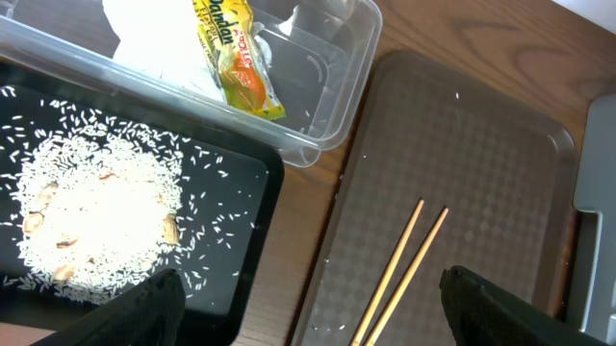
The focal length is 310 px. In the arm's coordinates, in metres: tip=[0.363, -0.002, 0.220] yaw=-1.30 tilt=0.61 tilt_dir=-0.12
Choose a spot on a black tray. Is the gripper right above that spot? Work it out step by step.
Black tray: pixel (33, 308)
Where the gripper would land: (250, 228)
Error right in the image ~ -0.178 m
Error up in the image ~ -0.067 m
Image right, in the arm's axes = (cos(yaw), sin(yaw)) = (cos(-1.30), sin(-1.30)) = (0.267, -0.964)
Image up, in the arm's axes = (-sin(yaw), cos(yaw)) = (0.964, 0.267)
Move = error right * image right + error up * image up = -0.178 * (0.267, -0.964) + (-0.067) * (0.964, 0.267) = (-0.112, 0.154) m
Goal = tip + move = (0.363, -0.002) + (-0.112, 0.154) = (0.251, 0.152) m
Length of the move = sqrt((-0.112)**2 + 0.154**2) = 0.190 m
Lined up (within 0.02 m)? 0.190 >= 0.02, so no
